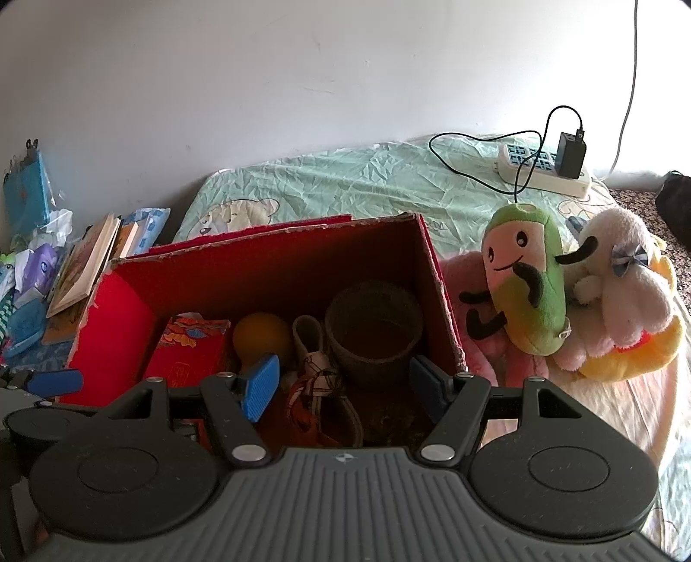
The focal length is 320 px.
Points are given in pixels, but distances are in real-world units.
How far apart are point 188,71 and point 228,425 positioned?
62.4 cm

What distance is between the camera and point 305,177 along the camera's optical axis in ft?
1.784

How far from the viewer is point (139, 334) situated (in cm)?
29.0

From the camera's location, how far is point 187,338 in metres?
0.294

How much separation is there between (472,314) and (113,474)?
26.8 centimetres

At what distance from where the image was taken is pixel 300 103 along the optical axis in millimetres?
525

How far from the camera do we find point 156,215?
0.573 metres

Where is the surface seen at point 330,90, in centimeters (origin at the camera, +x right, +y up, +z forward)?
(-2.8, 34.3, 51.0)

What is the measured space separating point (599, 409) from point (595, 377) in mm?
37

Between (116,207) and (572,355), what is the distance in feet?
3.007

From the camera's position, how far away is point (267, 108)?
528mm

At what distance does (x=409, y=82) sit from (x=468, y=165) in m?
0.188

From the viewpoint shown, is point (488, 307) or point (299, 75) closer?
point (488, 307)

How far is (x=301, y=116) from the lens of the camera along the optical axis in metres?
0.547

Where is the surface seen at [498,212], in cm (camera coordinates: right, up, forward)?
(13.7, 6.0, 26.2)

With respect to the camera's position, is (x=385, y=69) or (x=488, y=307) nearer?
(x=488, y=307)

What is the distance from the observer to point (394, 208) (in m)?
0.458

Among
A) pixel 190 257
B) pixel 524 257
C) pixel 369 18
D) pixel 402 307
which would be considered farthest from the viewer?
pixel 369 18

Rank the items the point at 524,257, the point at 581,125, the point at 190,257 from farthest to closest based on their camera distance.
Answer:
1. the point at 581,125
2. the point at 190,257
3. the point at 524,257

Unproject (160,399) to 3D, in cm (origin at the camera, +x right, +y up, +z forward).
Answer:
(-4.7, -3.0, 6.7)

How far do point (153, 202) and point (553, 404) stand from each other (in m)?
0.809

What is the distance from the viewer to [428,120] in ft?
1.831

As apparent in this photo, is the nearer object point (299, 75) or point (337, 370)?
point (337, 370)
